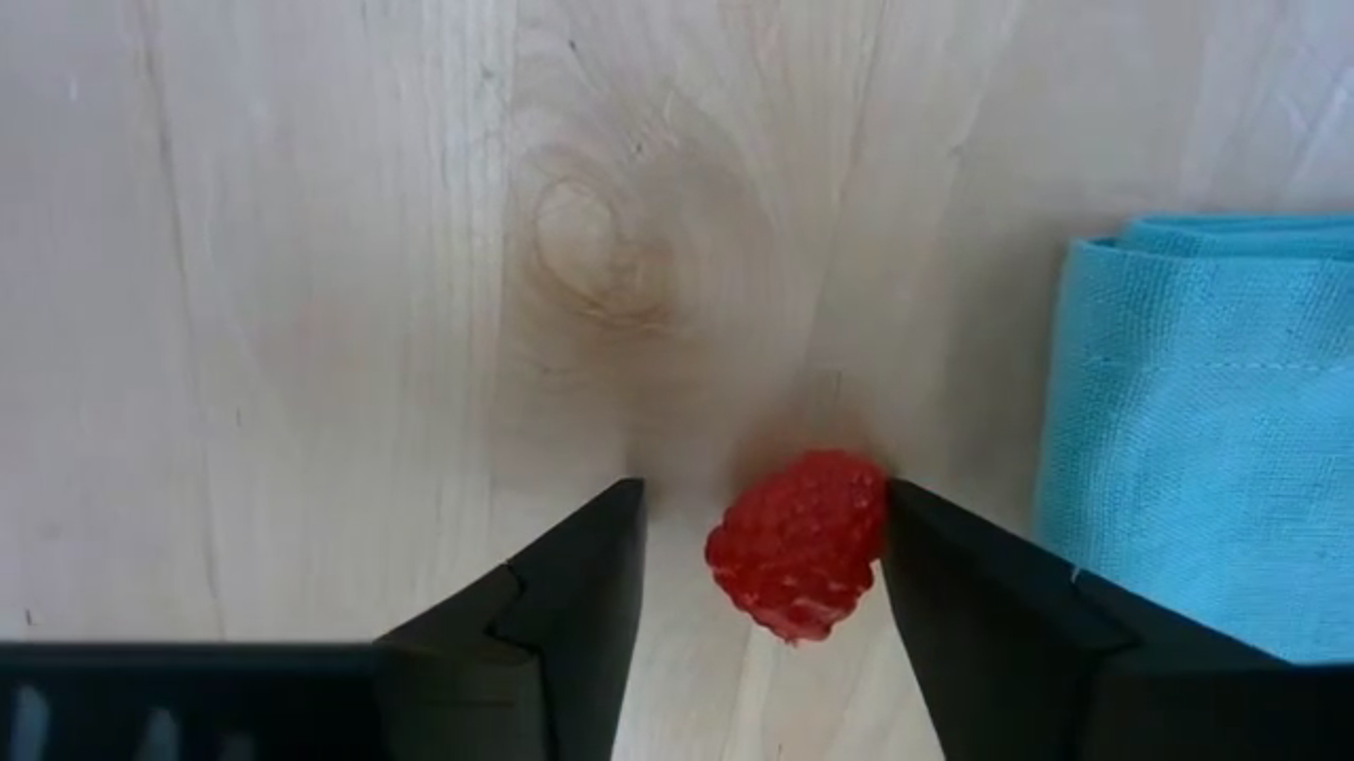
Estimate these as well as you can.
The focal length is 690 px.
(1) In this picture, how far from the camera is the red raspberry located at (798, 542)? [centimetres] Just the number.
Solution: 9.8
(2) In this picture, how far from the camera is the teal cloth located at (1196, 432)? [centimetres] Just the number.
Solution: 9.1
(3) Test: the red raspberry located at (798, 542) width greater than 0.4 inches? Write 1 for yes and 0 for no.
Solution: 1
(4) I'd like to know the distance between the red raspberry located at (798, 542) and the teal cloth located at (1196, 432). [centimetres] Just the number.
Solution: 5.5
